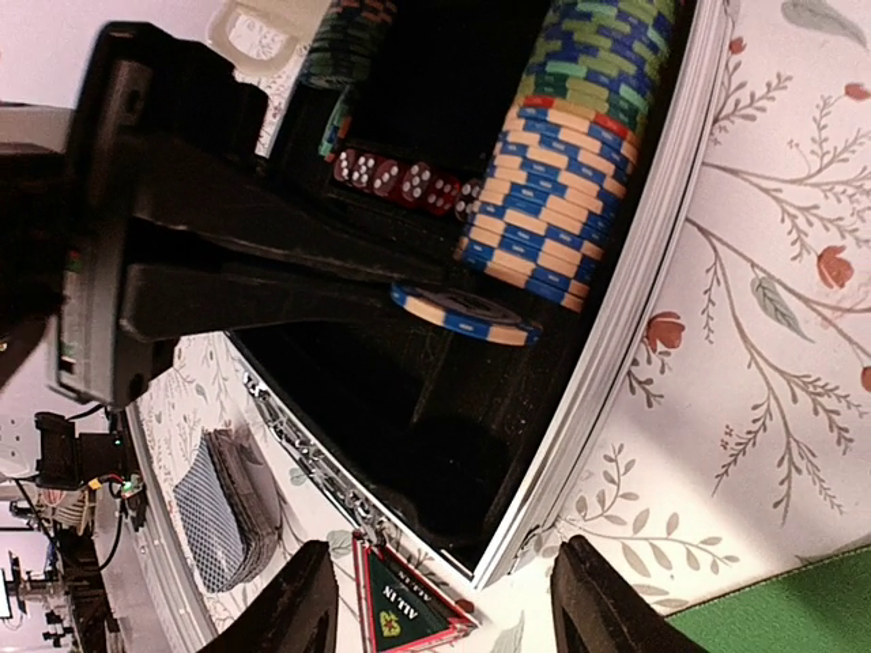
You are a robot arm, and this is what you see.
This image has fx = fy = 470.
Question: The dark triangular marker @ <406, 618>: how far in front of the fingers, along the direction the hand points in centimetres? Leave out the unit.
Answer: 3.4

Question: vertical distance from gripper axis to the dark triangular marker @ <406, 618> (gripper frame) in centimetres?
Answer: 9.1 down

